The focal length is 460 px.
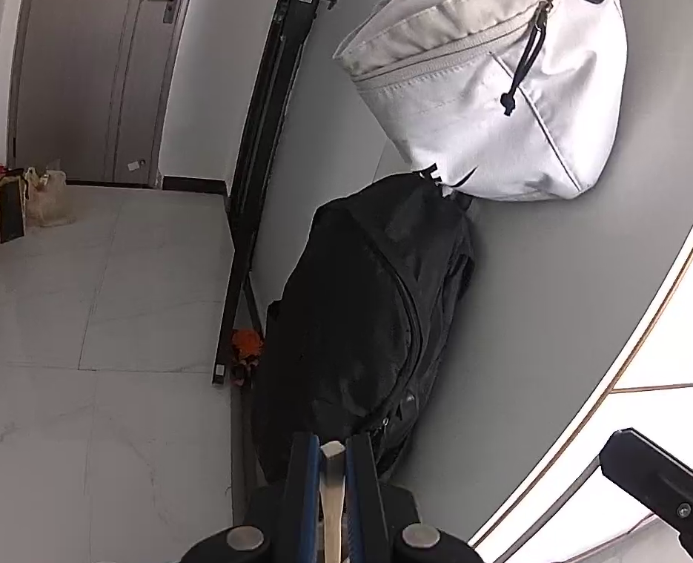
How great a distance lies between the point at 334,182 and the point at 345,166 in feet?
0.192

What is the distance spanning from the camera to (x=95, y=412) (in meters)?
0.959

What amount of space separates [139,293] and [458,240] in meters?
1.257

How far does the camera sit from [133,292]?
4.664 feet

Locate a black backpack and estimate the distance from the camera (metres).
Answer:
(367, 336), 0.448 metres

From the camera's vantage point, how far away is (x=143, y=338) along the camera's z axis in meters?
1.243

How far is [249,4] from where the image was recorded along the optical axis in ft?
6.257

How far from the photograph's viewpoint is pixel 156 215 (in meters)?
1.974

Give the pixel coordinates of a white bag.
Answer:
(500, 84)

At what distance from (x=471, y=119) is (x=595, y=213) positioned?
0.139 metres

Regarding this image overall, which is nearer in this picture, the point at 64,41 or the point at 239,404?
the point at 239,404

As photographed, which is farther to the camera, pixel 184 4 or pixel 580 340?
pixel 184 4

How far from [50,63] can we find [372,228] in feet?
7.281

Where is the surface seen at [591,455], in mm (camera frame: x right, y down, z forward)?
(282, 188, 437)

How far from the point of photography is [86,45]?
1.766 meters

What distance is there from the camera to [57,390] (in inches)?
38.12

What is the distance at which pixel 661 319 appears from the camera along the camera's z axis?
32.3 centimetres

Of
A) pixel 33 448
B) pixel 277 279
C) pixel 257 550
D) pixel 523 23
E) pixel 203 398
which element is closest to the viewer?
pixel 257 550

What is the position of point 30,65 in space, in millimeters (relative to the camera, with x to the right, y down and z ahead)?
(-1540, -1145, 1698)
